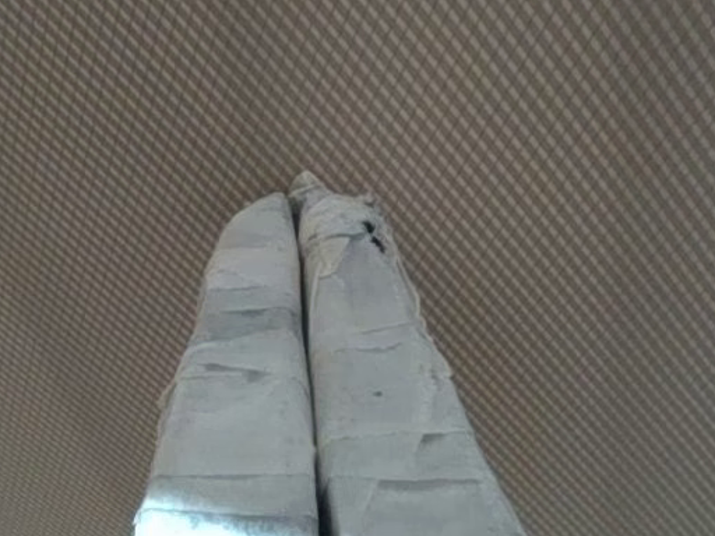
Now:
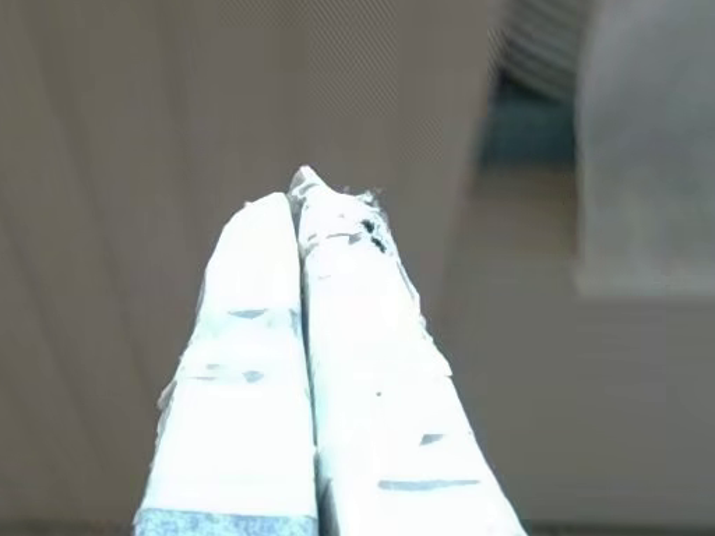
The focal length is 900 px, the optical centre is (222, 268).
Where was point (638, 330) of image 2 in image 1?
out of view
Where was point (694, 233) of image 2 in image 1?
out of view
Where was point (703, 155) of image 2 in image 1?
out of view
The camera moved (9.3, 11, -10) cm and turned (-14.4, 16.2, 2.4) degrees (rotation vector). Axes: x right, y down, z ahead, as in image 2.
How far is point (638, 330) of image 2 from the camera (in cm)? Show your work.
Same point in image 1: out of view, so can't triangulate
Estimated depth ≈ 51.5 cm
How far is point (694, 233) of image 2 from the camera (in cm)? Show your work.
Same point in image 1: out of view, so can't triangulate
Estimated depth ≈ 45.2 cm
